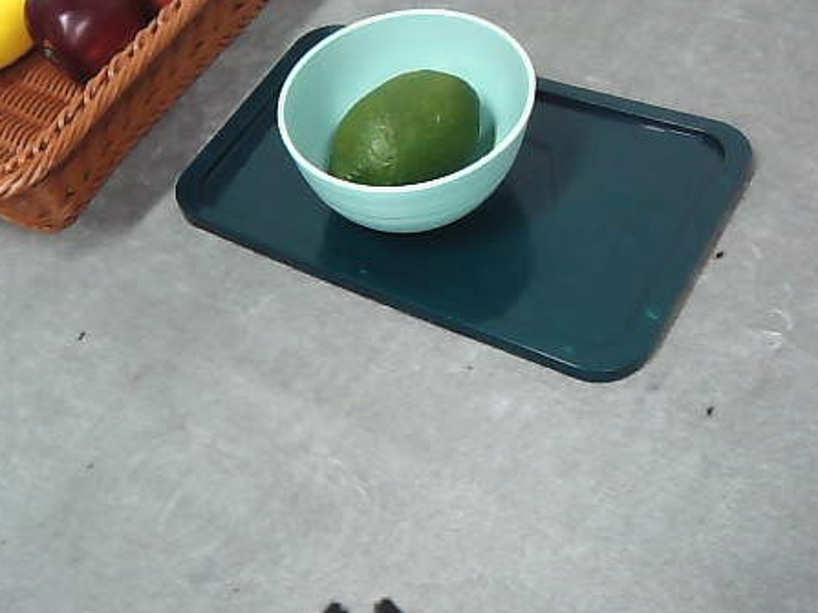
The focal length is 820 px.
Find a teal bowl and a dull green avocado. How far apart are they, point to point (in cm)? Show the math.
Teal bowl: pixel (489, 68), depth ≈ 40.7 cm
Dull green avocado: pixel (405, 125), depth ≈ 38.4 cm
Difference across the image ≈ 5.6 cm
Depth difference = 40.7 − 38.4 = 2.3 cm
Total distance = √(difference across the image² + depth difference²) = √(5.6² + 2.3²) = 6.1 cm
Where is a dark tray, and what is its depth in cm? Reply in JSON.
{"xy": [617, 235], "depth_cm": 39.9}
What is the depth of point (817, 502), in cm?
32.6
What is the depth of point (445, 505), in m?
0.349
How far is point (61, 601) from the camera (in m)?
0.352
